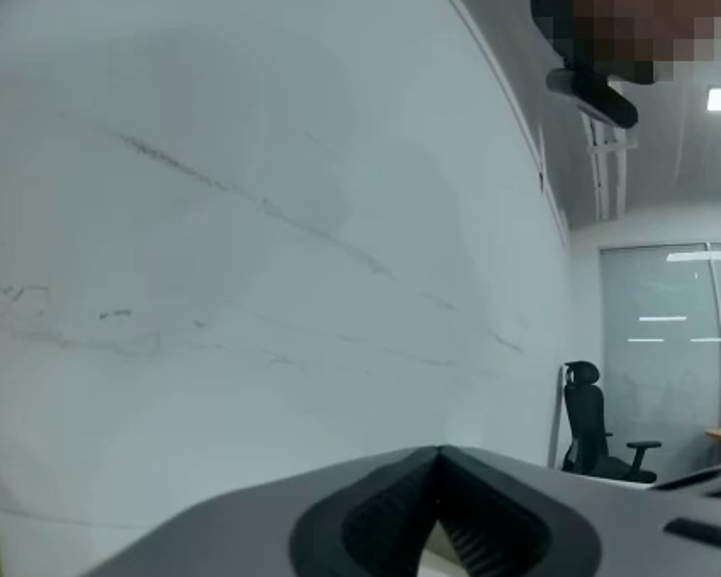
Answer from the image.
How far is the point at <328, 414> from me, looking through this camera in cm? 21.8 cm
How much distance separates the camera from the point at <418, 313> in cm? 31.3 cm
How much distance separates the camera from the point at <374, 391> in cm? 25.4 cm
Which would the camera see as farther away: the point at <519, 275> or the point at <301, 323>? the point at <519, 275>
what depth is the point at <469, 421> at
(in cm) 37.9 cm
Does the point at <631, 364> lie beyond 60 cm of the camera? yes
